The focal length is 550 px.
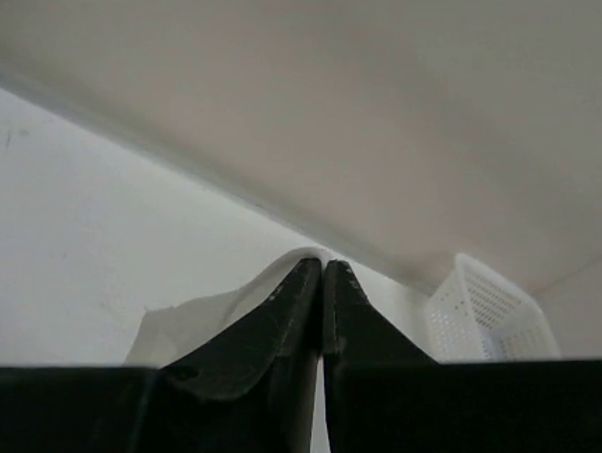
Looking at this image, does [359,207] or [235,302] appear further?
[359,207]

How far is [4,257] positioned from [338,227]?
45.7 centimetres

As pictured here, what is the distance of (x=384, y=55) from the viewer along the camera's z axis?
1.965 feet

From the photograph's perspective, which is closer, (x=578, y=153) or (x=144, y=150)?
(x=144, y=150)

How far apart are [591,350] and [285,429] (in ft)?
3.08

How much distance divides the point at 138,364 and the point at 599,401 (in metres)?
0.52

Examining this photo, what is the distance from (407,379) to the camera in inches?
1.29

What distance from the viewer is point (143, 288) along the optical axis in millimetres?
565

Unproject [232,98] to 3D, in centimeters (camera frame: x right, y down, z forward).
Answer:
(-7.9, -15.0, 64.1)

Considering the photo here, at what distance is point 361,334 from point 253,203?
668mm

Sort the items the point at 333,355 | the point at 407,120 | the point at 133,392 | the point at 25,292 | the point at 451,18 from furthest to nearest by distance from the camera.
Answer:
1. the point at 407,120
2. the point at 451,18
3. the point at 25,292
4. the point at 333,355
5. the point at 133,392

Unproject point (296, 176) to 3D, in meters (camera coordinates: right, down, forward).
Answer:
(-0.005, -0.067, 0.740)

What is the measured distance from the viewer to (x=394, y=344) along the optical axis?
0.282ft

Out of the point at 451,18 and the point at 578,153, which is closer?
the point at 451,18

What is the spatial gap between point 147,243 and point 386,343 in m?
0.54

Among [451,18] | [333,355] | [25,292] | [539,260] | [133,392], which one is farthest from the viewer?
[539,260]

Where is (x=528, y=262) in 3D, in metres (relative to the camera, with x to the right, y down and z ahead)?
(0.392, 0.061, 0.912)

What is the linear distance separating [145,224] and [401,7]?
0.36 m

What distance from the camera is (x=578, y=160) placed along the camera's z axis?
28.85 inches

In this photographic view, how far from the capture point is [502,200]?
2.597 feet

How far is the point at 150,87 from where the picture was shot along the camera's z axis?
627 millimetres

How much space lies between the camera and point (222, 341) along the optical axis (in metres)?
0.09

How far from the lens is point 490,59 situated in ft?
1.99
